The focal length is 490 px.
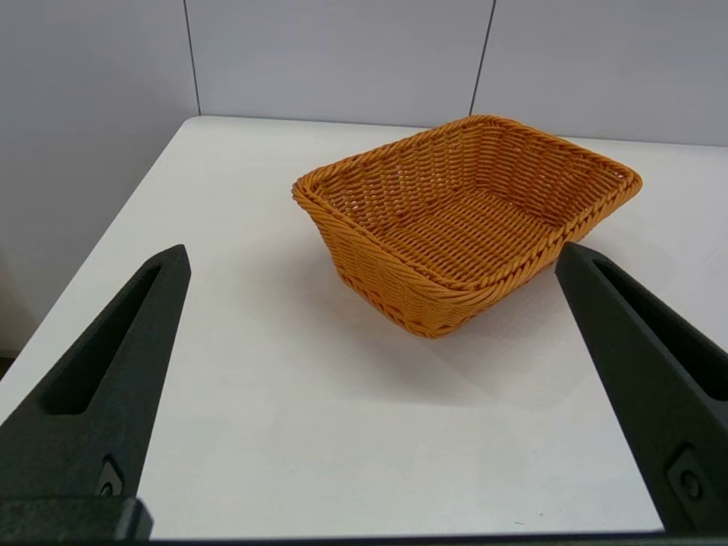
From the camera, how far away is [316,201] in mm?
386

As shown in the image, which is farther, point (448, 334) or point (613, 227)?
point (613, 227)

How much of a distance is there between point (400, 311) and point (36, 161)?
2.202 feet

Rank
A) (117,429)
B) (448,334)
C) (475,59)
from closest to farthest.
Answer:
(117,429) < (448,334) < (475,59)

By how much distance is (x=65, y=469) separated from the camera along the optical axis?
0.062 m

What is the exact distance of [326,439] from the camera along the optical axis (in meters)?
0.325

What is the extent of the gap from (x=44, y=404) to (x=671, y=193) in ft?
2.420

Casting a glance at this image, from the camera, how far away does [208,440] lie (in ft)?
1.031

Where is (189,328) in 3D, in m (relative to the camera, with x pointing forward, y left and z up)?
(0.386, 0.141, -0.045)

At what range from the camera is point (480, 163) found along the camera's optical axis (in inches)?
22.93

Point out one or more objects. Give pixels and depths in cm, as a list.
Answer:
- basket [467, 217]: 54.8 cm

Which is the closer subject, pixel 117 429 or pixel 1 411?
pixel 117 429

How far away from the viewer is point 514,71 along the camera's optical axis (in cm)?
68.9

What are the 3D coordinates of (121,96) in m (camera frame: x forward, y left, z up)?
(0.679, 0.344, 0.250)

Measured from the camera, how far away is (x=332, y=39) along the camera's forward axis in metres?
0.647

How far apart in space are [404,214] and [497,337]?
0.566ft

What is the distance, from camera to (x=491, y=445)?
337 millimetres

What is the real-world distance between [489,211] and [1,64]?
675 mm
